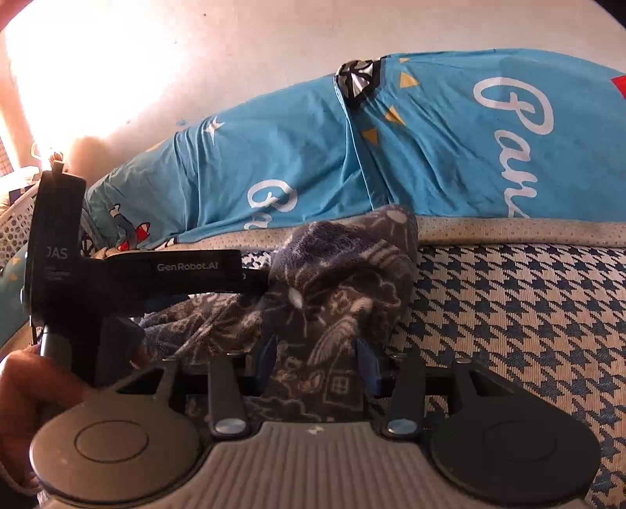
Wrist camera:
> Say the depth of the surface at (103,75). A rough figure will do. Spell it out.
Forty-one centimetres.
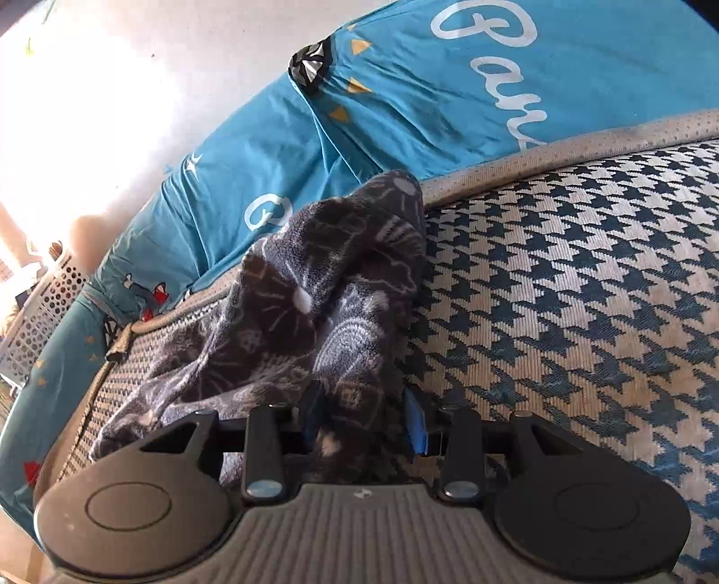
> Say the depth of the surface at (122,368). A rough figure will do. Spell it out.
Fifty-two centimetres.
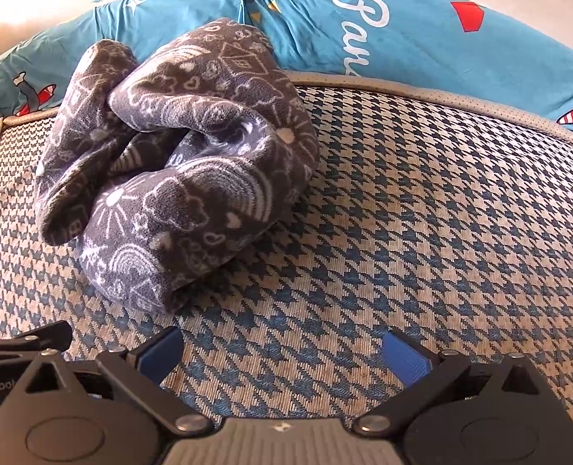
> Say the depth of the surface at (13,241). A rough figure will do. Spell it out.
Twenty-seven centimetres.
